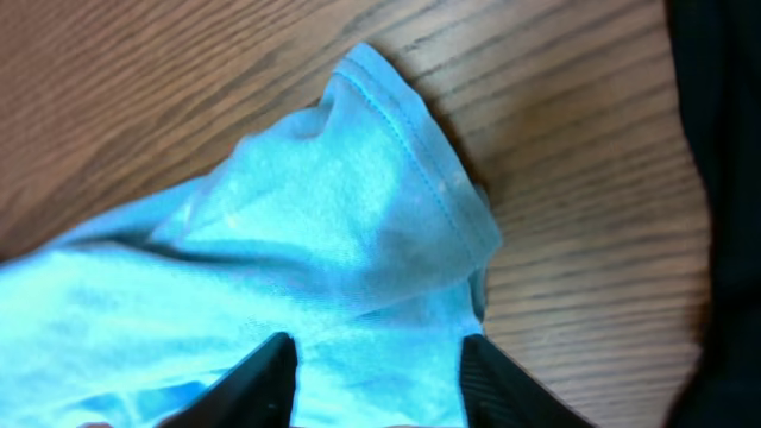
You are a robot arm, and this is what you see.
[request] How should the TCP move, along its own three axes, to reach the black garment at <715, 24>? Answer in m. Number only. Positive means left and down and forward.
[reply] -0.107, -0.075, 0.064
